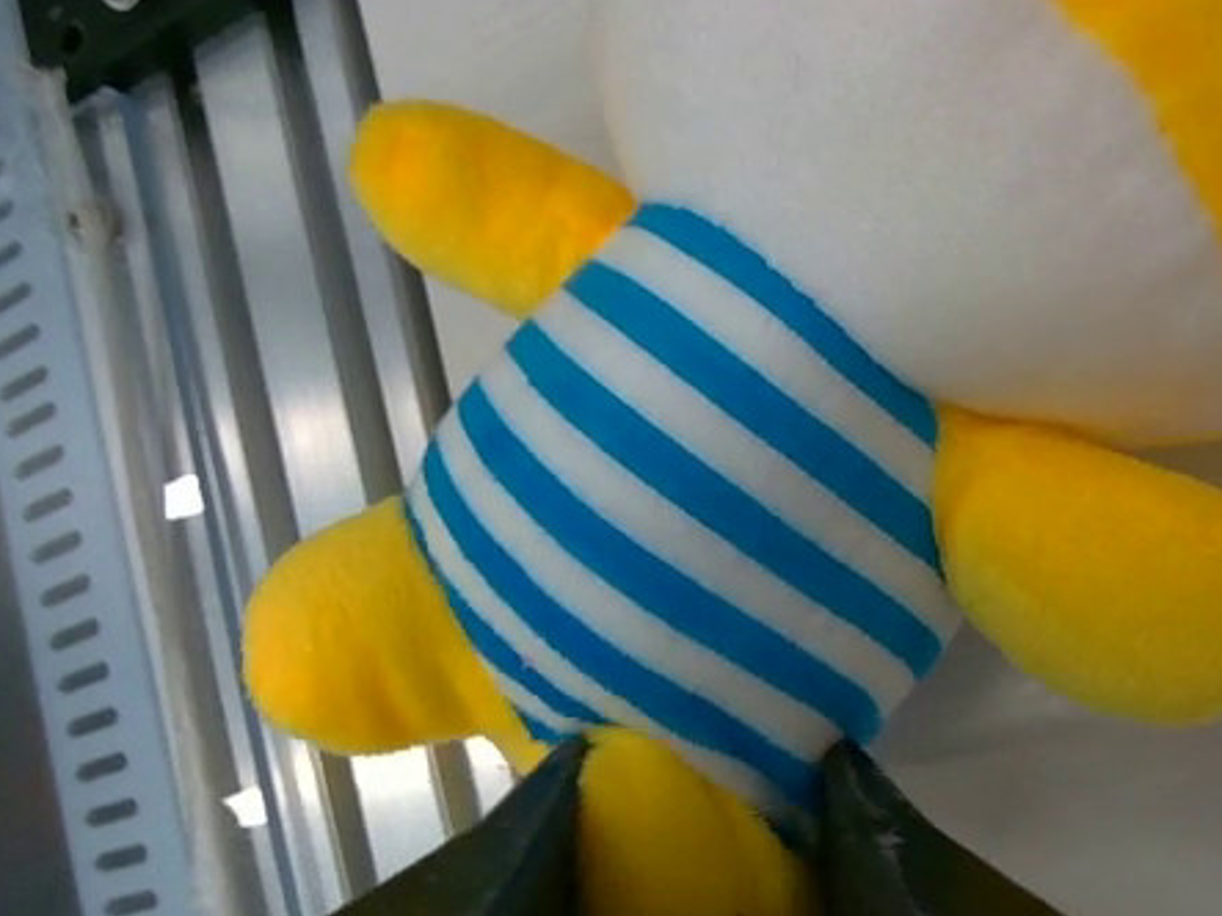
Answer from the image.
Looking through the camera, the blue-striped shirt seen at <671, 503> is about 12.1 cm away.
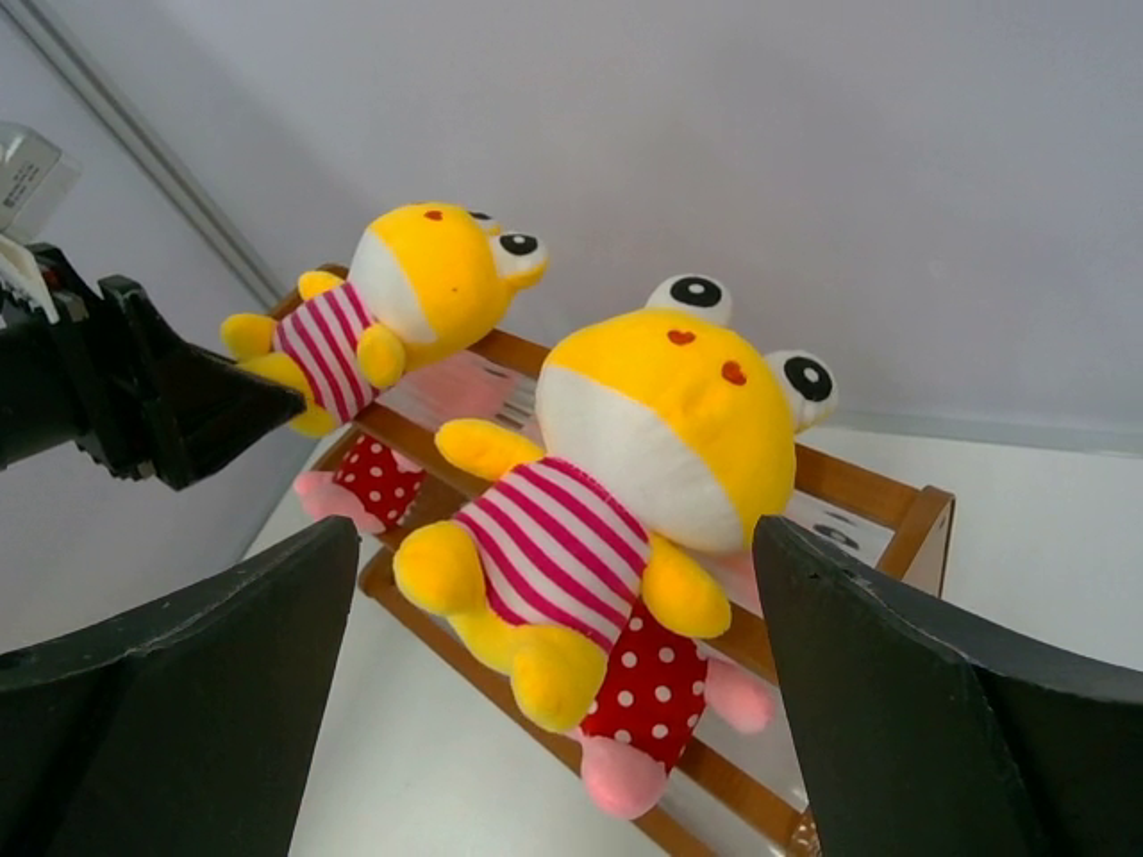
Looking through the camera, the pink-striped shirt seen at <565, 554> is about 27.1 cm away.
